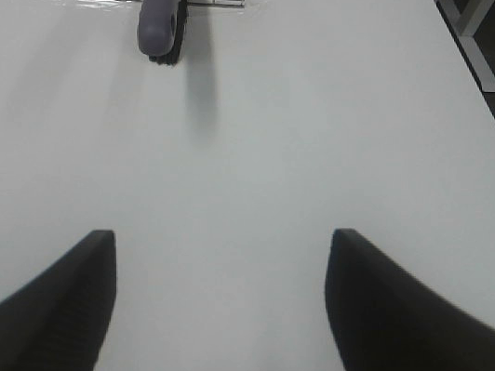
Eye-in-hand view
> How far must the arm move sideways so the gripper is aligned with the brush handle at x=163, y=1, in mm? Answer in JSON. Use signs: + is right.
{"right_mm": -42}
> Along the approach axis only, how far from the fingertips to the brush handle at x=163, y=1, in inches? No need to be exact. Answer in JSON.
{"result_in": 12}
